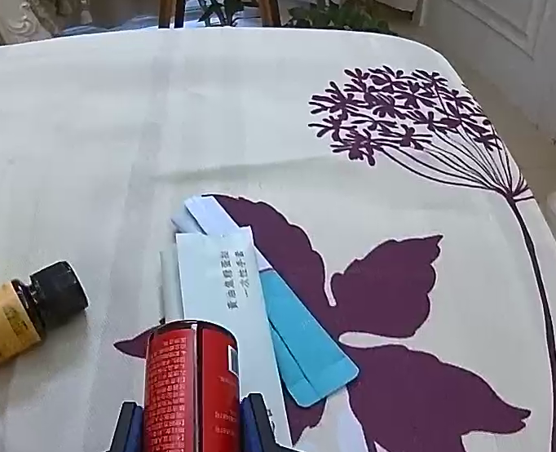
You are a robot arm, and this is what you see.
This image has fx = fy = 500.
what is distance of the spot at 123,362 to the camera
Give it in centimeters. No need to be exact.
16 cm
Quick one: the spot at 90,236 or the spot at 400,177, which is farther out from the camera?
the spot at 400,177
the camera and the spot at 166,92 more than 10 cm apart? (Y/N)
Y
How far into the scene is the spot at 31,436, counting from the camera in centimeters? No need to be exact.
13 cm
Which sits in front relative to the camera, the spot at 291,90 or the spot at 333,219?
the spot at 333,219
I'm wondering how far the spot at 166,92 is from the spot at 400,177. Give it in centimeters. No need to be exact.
14 cm
